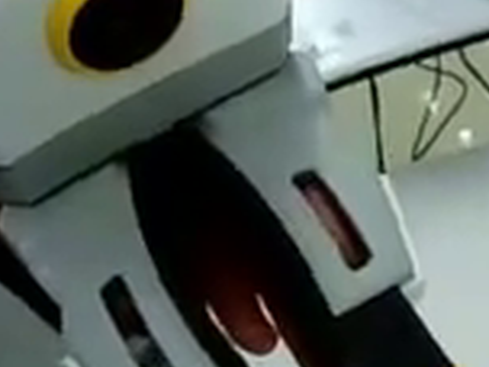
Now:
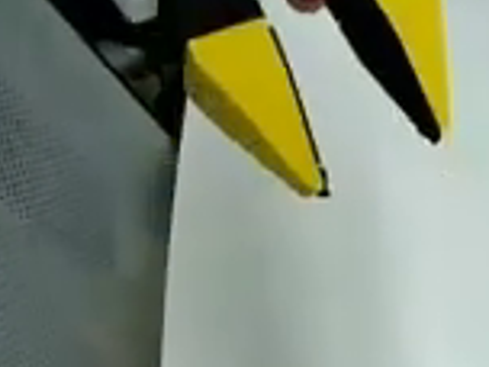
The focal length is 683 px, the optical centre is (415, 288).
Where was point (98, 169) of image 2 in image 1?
out of view
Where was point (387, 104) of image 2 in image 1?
out of view
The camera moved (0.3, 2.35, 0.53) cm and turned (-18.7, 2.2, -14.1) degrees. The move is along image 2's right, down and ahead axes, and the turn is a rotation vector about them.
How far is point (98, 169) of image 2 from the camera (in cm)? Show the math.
In image 1: out of view, so can't triangulate
Depth ≈ 32.1 cm
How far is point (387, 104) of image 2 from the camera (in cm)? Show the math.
In image 1: out of view, so can't triangulate
Depth ≈ 39.3 cm
